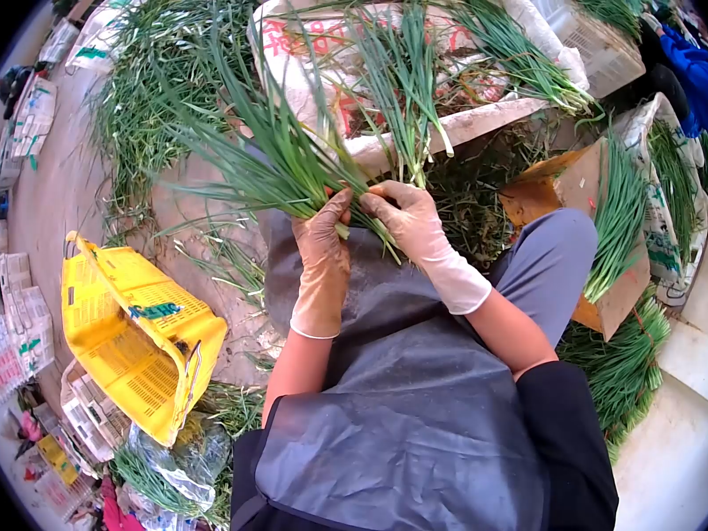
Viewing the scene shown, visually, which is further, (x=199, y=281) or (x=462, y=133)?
(x=199, y=281)

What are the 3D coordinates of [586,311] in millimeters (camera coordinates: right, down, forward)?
(656, 129, 553)

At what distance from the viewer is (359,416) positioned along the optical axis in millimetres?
233

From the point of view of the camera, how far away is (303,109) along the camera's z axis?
41.8 cm

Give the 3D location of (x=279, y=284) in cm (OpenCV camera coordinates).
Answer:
(-12.8, 3.1, 45.4)

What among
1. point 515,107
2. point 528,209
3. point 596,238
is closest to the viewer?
point 596,238

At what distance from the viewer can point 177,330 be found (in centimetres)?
63.6

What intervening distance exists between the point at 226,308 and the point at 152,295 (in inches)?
11.35

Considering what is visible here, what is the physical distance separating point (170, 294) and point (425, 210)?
2.820ft

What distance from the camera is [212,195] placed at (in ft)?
1.22

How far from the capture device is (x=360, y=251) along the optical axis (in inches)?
18.67

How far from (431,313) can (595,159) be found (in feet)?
1.93

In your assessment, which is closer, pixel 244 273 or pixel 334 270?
pixel 334 270

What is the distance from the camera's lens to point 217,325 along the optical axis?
82.1cm

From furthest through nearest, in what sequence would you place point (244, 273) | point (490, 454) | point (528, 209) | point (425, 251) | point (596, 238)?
point (244, 273) > point (528, 209) > point (596, 238) > point (425, 251) > point (490, 454)

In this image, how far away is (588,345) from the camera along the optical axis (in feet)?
2.06

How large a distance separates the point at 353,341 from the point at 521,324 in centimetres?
24.3

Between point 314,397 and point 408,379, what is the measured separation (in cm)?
11.4

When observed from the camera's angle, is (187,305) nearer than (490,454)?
No

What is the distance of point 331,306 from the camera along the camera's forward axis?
0.34 meters

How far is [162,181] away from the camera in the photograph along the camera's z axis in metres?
0.82

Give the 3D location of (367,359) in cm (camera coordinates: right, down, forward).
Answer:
(1.8, 12.6, 35.0)

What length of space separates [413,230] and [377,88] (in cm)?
30.8
